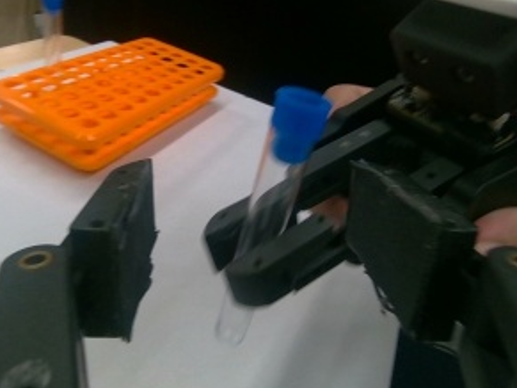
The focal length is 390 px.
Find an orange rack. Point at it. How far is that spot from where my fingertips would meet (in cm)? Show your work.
Where the fingertips would meet: pixel (247, 190), depth ~ 11.2 cm
Orange rack: pixel (89, 105), depth ~ 35.3 cm
Ahead = object depth - fingertip depth = 35.3 - 11.2 = 24.1 cm
Right of the fingertips ~ -12.2 cm
Down from the fingertips ~ -7.3 cm
Total distance = sqrt(ahead**2 + right**2 + down**2) = sqrt(24.1**2 + (-12.2)**2 + (-7.3)**2) = 28.0 cm
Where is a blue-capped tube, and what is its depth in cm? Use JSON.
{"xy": [301, 105], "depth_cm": 10.3}
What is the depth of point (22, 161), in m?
0.342
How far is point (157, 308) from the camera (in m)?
0.252
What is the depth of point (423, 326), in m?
0.074
